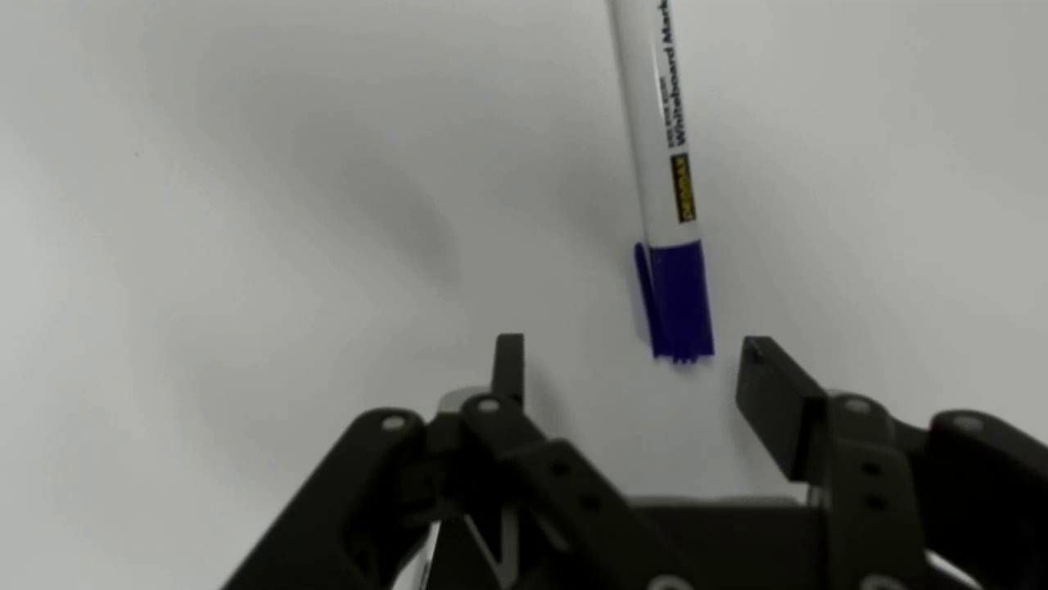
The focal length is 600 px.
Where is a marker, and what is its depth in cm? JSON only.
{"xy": [661, 130], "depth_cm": 18.3}
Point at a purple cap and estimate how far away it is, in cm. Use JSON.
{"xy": [684, 304], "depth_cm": 18.9}
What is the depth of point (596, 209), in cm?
19.2
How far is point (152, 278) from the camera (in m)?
0.208
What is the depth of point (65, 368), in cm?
21.8
